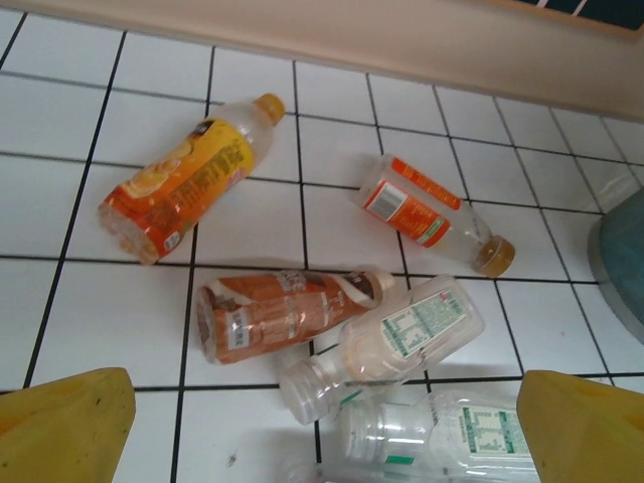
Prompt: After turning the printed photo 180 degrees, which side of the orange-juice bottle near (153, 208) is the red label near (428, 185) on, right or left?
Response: left

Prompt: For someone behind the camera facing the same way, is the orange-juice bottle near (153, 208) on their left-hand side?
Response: yes

